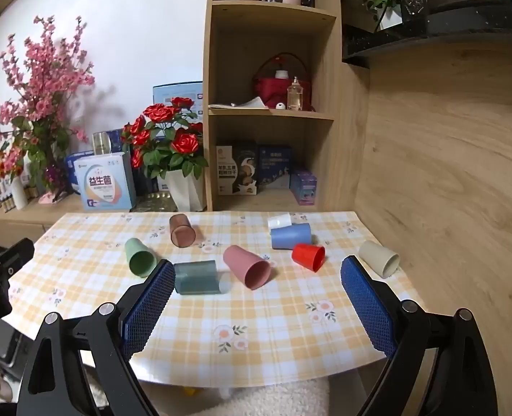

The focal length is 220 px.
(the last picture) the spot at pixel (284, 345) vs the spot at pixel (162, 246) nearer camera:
the spot at pixel (284, 345)
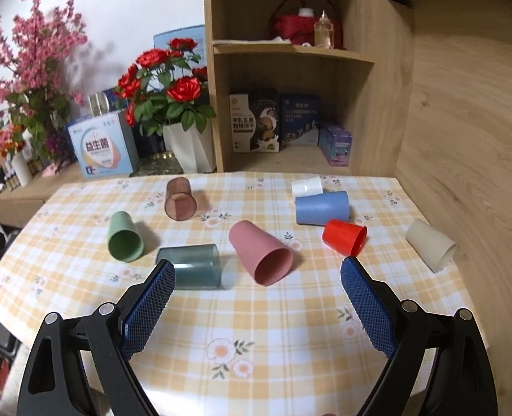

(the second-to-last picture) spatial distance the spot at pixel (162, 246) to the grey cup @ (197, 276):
227 millimetres
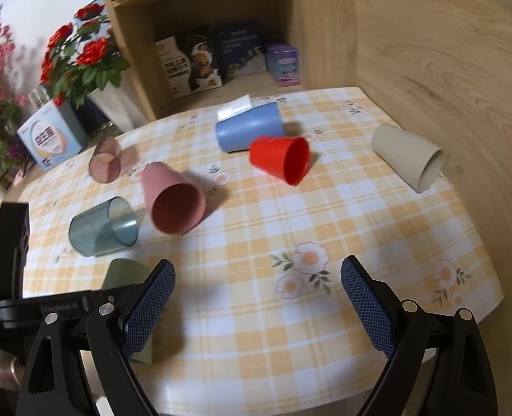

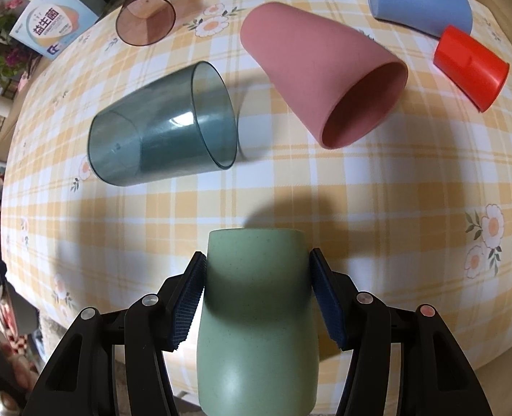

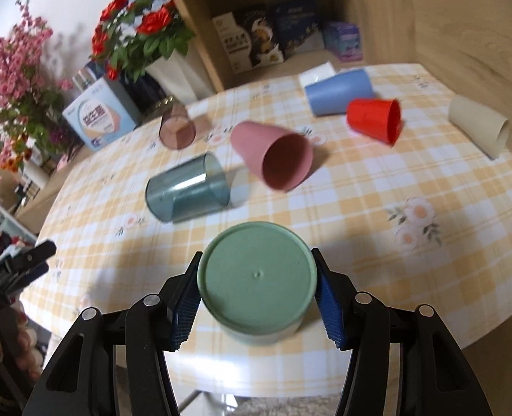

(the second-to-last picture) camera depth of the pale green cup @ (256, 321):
85 millimetres
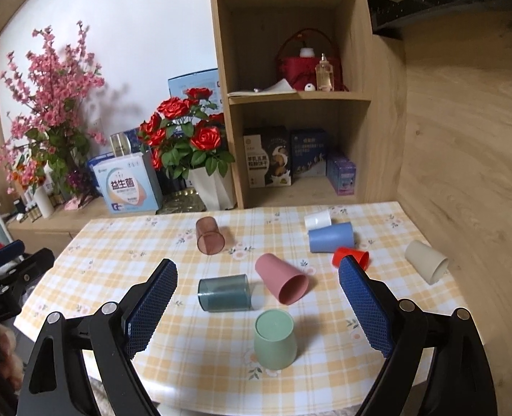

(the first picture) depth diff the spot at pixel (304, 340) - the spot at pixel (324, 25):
-248 millimetres
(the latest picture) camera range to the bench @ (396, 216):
604 millimetres
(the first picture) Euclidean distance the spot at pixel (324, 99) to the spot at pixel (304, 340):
758 millimetres
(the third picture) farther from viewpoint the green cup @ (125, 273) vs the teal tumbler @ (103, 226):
the teal tumbler
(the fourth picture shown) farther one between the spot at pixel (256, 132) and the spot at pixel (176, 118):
the spot at pixel (256, 132)
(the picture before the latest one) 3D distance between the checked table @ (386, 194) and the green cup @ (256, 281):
198 millimetres
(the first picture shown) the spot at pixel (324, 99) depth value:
724 millimetres
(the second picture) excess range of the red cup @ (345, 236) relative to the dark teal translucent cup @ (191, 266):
52 millimetres
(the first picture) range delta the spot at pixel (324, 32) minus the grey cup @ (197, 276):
189 millimetres
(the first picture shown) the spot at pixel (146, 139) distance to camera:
587 millimetres
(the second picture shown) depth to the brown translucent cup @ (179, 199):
446 millimetres
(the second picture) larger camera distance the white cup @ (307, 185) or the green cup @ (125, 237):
the white cup
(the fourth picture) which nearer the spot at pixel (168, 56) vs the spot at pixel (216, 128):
the spot at pixel (216, 128)
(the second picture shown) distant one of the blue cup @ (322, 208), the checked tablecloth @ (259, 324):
the blue cup
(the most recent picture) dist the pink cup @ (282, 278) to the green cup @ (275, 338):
142 millimetres
